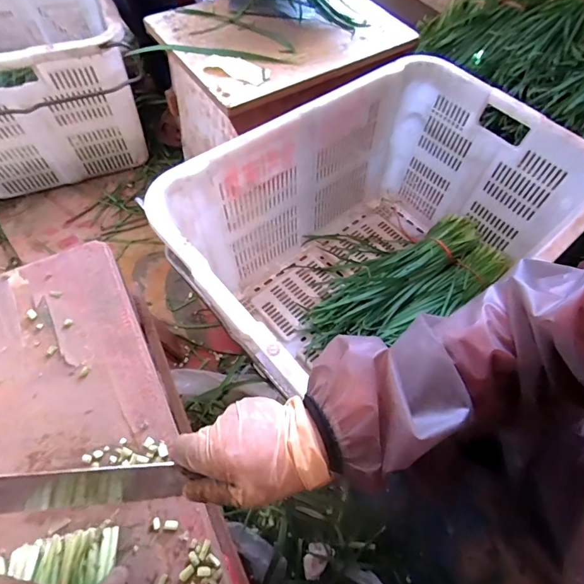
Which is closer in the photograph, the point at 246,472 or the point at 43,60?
the point at 246,472

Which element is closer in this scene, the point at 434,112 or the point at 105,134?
the point at 434,112

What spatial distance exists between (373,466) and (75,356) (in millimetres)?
365

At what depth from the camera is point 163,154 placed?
109.3cm

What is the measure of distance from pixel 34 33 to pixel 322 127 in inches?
41.81

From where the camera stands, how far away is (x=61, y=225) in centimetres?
96.9

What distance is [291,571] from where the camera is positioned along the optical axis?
58.4cm

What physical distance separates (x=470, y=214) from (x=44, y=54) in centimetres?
93.7

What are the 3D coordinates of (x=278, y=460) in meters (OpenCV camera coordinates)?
(-0.009, 0.118, 0.271)

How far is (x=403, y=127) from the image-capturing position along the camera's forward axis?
898 millimetres

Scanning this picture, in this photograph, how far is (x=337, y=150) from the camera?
0.82m

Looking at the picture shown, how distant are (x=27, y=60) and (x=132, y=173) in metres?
0.34

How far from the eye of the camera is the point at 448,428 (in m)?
0.26

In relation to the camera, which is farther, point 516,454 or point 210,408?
point 210,408

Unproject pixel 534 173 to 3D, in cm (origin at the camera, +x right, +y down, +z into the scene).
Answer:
(48.2, -23.6, 74.6)

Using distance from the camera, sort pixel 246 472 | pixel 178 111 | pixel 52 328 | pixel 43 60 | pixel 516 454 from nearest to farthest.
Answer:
pixel 246 472 → pixel 516 454 → pixel 52 328 → pixel 43 60 → pixel 178 111

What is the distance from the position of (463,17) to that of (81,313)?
120.0 cm

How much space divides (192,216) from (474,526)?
0.74 metres

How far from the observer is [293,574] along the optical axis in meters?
0.58

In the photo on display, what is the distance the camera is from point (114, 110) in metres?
0.89

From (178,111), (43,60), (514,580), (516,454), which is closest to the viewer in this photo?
(516,454)

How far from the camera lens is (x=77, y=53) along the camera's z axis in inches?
29.27

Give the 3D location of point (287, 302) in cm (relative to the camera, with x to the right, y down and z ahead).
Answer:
(-1.0, 2.4, 87.9)
